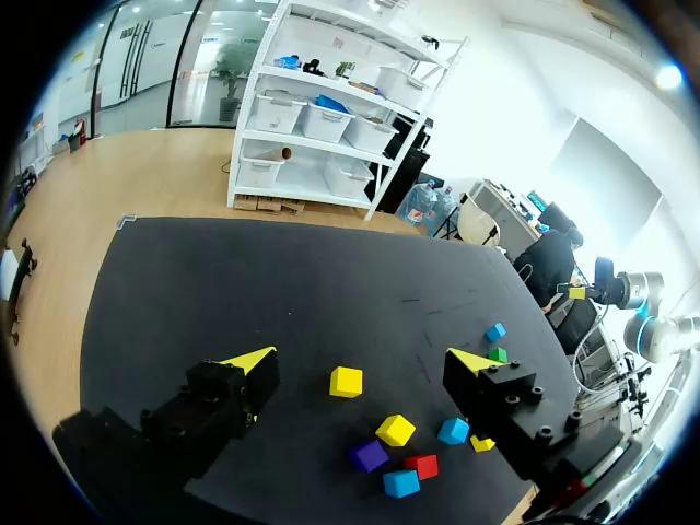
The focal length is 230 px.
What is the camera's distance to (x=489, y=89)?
1747mm

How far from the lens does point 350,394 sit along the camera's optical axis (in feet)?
0.781

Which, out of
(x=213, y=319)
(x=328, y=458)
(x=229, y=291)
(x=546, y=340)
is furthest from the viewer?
(x=546, y=340)

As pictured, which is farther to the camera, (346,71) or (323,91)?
(323,91)

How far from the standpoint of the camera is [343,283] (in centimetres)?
37.6

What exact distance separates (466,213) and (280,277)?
1726 millimetres

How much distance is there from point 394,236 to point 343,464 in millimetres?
465

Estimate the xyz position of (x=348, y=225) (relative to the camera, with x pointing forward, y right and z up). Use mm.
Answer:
(1784, -95, 327)

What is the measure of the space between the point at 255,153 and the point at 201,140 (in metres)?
1.391

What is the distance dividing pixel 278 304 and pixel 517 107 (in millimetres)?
3444

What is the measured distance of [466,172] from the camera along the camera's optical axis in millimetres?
2596

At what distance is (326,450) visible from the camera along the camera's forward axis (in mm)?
196

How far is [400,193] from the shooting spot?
2.023 metres

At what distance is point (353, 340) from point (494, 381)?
10.35 inches

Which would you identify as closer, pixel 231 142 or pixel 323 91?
pixel 323 91

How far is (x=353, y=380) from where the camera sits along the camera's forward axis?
0.798 feet

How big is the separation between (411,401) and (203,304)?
0.310 metres

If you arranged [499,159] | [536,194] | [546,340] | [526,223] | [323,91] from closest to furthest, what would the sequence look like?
[546,340] < [323,91] < [526,223] < [499,159] < [536,194]

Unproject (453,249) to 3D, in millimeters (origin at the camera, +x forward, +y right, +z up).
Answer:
(631, 270, 51)

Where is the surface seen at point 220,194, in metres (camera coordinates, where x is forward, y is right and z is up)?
(1.440, -1.053, 0.553)

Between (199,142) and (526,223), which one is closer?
(199,142)

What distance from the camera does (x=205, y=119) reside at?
85.26 inches

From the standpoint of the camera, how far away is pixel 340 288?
366mm
